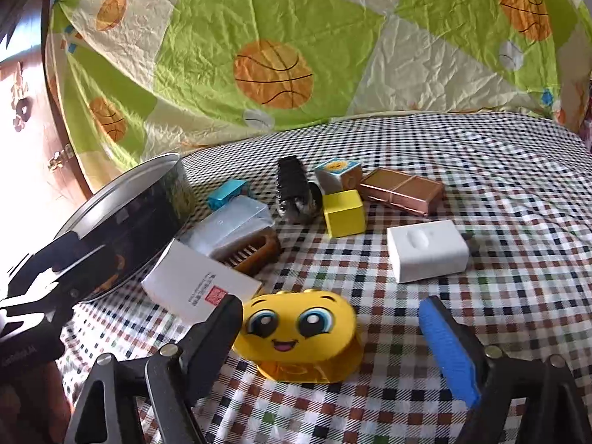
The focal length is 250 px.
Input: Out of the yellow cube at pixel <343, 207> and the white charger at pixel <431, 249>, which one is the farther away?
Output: yellow cube
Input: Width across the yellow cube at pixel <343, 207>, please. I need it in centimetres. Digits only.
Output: 3
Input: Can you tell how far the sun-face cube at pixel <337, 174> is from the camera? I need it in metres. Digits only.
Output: 0.22
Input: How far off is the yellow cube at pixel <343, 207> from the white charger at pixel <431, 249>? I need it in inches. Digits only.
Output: 3
